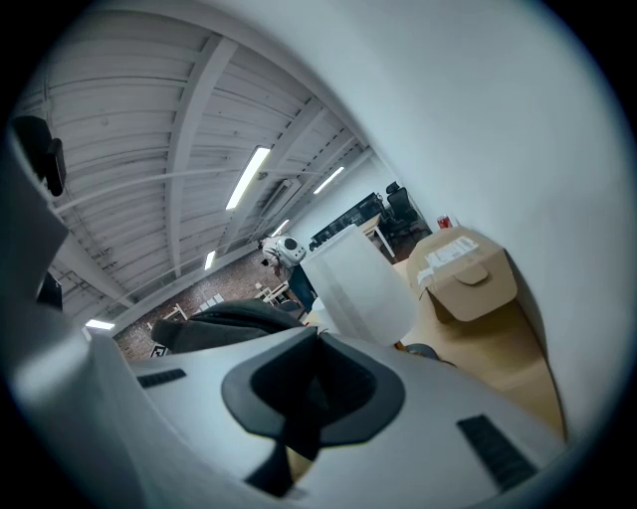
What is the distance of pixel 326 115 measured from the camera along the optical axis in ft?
7.636

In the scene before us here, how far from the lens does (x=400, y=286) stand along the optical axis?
0.205 m

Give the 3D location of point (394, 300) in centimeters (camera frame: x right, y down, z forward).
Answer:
(10.7, 6.8, 19.3)

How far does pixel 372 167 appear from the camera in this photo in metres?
3.981

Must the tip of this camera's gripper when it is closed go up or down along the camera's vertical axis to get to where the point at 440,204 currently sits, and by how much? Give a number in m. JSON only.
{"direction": "up", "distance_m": 0.360}

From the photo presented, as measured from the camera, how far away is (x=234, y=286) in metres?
4.195

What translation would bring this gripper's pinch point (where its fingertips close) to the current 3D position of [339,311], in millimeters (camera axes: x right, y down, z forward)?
(38, 32, 100)

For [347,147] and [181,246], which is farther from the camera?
[347,147]

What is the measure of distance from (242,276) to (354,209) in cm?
414.0

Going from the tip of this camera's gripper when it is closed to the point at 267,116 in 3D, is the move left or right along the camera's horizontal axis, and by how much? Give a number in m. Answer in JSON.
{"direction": "left", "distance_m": 0.723}

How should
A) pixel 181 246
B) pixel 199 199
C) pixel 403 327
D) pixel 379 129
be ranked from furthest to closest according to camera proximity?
pixel 181 246
pixel 199 199
pixel 379 129
pixel 403 327

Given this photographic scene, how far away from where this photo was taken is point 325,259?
198mm

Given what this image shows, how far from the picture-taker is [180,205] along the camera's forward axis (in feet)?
5.695

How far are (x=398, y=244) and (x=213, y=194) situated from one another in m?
3.929

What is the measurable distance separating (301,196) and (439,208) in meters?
4.334

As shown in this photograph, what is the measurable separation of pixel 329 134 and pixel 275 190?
2.057 meters

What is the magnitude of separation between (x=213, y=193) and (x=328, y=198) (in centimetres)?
338.0

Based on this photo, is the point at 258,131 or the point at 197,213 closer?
the point at 258,131

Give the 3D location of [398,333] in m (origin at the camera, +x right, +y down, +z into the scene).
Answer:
(0.114, 0.116, 0.185)

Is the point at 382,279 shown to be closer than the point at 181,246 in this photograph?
Yes

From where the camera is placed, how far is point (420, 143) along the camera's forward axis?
1.479 feet

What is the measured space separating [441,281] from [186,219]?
3.662 metres

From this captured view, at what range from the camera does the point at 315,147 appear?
3255 mm

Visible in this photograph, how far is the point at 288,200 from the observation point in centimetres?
434.2

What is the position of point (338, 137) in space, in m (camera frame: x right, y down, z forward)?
(0.528, -2.938, 3.286)

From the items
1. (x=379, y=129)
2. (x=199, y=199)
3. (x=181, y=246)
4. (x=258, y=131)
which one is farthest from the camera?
(x=181, y=246)

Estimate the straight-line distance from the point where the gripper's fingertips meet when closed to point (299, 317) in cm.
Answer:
109.7
